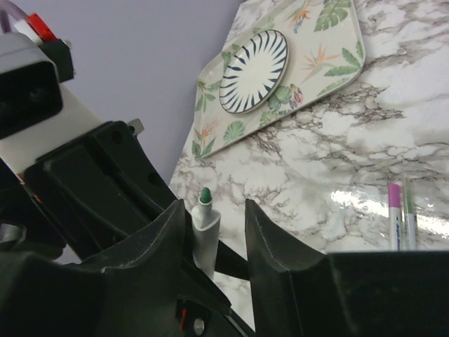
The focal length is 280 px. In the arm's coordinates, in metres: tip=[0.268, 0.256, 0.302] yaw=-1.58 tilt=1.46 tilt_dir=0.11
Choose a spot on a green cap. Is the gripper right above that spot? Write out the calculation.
Green cap: at (206, 196)
Where the gripper would land: (404, 271)
Offset right in the image ≈ 0.027 m (measured in the arm's xy plane; from this camera angle, the point appears left of the landing spot)
Offset up in the image ≈ -0.013 m (measured in the arm's xy plane; from this camera angle, the point appears above the landing spot)
Image right, in the arm's axes = (cos(yaw), sin(yaw)) = (cos(-1.58), sin(-1.58)) = (-0.009, -1.000)
Image up, in the arm's axes = (-sin(yaw), cos(yaw)) = (1.000, -0.009)
Move = offset right × image right + offset up × image up = 0.027 × (-0.009, -1.000) + (-0.013) × (1.000, -0.009) = (-0.013, -0.027) m
Goal = tip + move = (0.268, 0.256) + (-0.013, -0.027) = (0.255, 0.229) m
Distance to move = √((-0.013)² + (-0.027)²) = 0.030 m
Lined up (within 0.02 m)? 0.030 ≥ 0.02, so no
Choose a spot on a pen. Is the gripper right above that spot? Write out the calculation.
Pen: at (395, 214)
Where the gripper would land: (404, 271)
Offset right in the image ≈ 0.013 m (measured in the arm's xy plane; from this camera angle, the point appears left of the landing spot)
Offset up in the image ≈ 0.063 m
Image right, in the arm's axes = (cos(yaw), sin(yaw)) = (cos(-1.58), sin(-1.58)) = (-0.009, -1.000)
Image up, in the arm's axes = (-sin(yaw), cos(yaw)) = (1.000, -0.009)
Move = offset right × image right + offset up × image up = 0.013 × (-0.009, -1.000) + 0.063 × (1.000, -0.009) = (0.063, -0.014) m
Goal = tip + move = (0.268, 0.256) + (0.063, -0.014) = (0.331, 0.242) m
Distance to move = √(0.063² + (-0.014)²) = 0.065 m
Lined up (within 0.02 m)? 0.065 ≥ 0.02, so no
